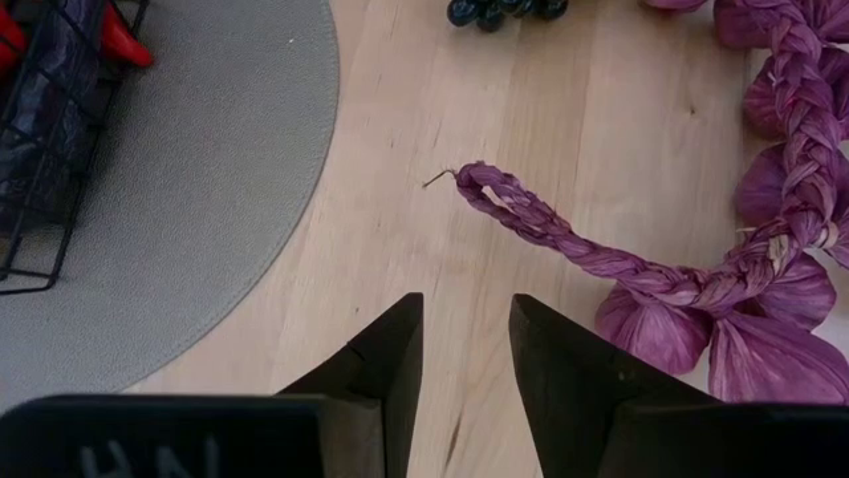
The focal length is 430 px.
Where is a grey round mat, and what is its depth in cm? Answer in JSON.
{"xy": [226, 173], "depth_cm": 25.7}
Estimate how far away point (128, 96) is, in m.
0.262
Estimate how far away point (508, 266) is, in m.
0.253
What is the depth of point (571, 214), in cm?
24.5
